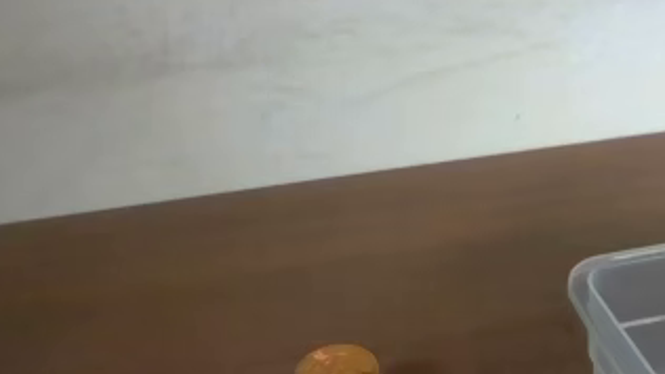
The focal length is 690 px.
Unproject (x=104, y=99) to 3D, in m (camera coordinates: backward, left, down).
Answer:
(-0.624, 0.201, -0.076)

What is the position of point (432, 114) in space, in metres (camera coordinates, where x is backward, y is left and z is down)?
(-0.628, -0.092, -0.065)

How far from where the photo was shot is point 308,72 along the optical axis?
0.614 metres

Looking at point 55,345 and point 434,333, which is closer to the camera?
point 434,333

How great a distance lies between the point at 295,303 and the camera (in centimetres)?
45.9

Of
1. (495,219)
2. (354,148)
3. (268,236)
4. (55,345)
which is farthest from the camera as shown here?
(354,148)

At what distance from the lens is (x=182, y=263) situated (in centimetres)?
53.7

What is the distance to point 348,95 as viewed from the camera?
24.49 inches

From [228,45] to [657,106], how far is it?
15.37 inches

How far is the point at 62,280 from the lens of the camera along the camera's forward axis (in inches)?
21.36

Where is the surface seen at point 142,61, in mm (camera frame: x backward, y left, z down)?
(-612, 164, -107)

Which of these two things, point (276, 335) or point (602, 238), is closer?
point (276, 335)

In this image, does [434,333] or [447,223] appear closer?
[434,333]

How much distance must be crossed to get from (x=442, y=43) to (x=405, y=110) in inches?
2.65

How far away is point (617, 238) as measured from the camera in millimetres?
470

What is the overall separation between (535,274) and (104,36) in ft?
1.341

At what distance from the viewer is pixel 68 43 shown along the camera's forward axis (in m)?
0.606

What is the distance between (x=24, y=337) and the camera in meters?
0.476

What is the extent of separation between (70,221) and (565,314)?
462mm

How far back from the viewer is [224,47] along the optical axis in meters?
0.607

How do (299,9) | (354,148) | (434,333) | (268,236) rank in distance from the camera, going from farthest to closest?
(354,148)
(299,9)
(268,236)
(434,333)

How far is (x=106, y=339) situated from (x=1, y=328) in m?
0.092

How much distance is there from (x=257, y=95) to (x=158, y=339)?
0.844 ft
